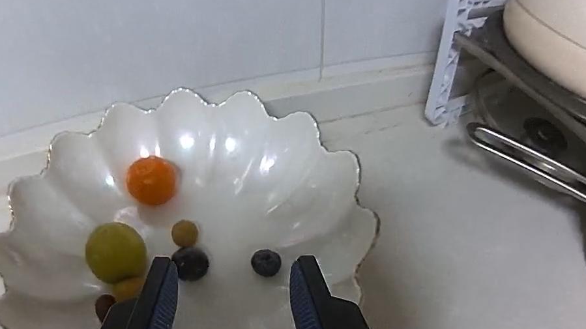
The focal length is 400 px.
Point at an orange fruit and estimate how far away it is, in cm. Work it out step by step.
Position in the image: (153, 181)
Opposite edges: (125, 175), (177, 186)
Size in pixels = sqrt((177 - 125)^2 + (186 - 175)^2) = 53 px
Real size ≈ 4.8 cm
Distance from the camera = focal length * real size / size in pixels = 400 * 4.8 / 53 = 36.2 cm
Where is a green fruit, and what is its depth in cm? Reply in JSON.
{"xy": [115, 249], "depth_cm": 28.1}
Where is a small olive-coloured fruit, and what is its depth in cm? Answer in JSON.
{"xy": [186, 231], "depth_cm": 33.1}
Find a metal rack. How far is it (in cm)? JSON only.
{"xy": [547, 103], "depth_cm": 24.3}
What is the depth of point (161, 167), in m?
0.35
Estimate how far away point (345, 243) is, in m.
0.26
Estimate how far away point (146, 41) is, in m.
0.35
